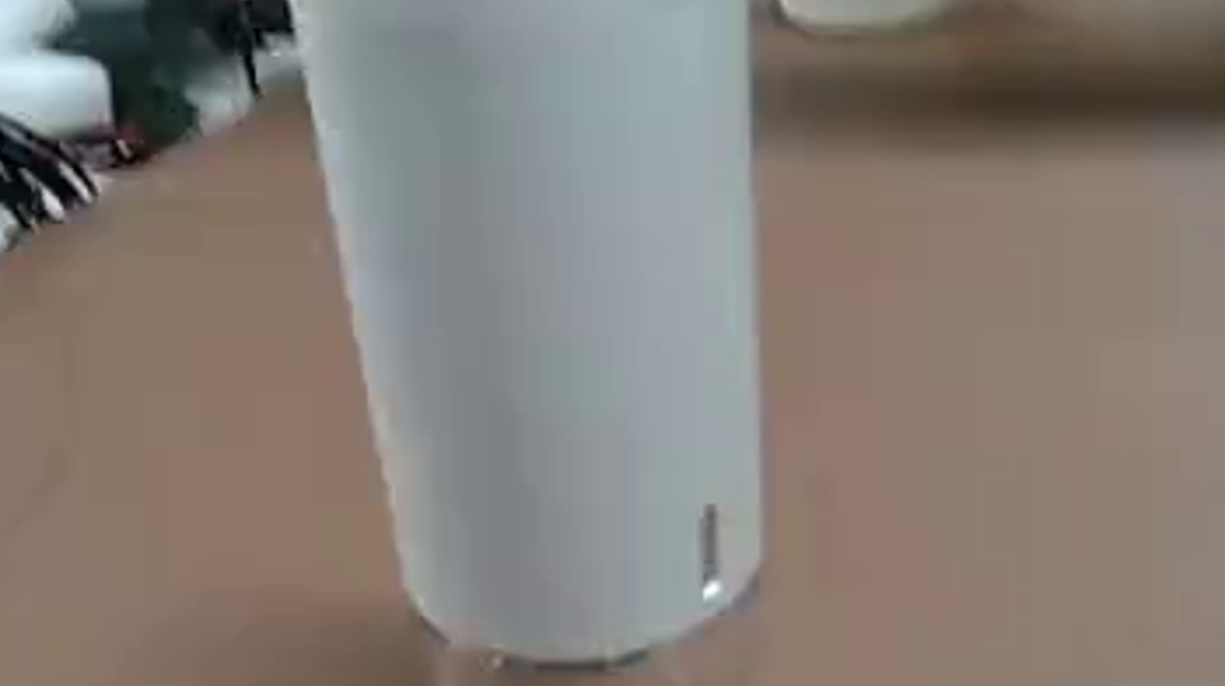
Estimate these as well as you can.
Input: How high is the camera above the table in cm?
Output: 19.9 centimetres
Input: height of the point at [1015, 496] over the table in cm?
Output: 0.0 centimetres
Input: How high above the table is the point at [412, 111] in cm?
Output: 15.3 centimetres
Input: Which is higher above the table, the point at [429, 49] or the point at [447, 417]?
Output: the point at [429, 49]
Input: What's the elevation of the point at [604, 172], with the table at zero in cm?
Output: 14.3 centimetres
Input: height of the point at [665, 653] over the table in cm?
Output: 6.1 centimetres
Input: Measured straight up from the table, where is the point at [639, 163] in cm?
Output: 14.4 centimetres
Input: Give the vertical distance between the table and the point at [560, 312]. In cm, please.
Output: 12.5 centimetres
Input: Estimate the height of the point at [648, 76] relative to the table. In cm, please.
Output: 15.4 centimetres
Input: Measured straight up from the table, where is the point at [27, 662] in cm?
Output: 0.0 centimetres
